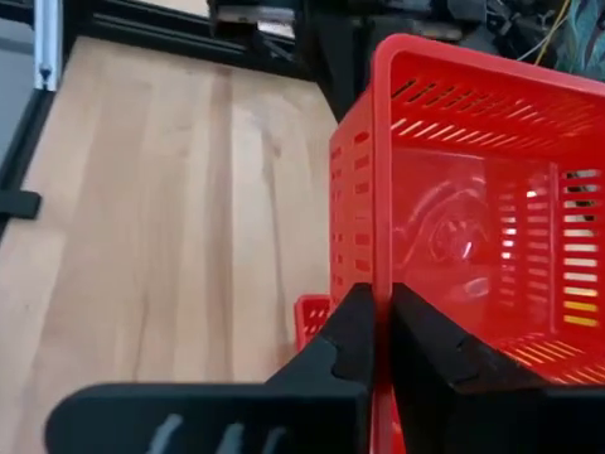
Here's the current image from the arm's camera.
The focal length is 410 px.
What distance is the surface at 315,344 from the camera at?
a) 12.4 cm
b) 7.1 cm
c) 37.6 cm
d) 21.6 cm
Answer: b
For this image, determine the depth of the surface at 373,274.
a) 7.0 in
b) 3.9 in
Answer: b
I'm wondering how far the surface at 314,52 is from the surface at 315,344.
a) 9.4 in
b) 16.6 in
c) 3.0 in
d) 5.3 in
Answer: a
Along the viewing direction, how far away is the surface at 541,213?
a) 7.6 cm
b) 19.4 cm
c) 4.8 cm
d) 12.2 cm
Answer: b
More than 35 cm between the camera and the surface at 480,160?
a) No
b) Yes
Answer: a
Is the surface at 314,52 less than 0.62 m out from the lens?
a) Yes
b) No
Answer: a
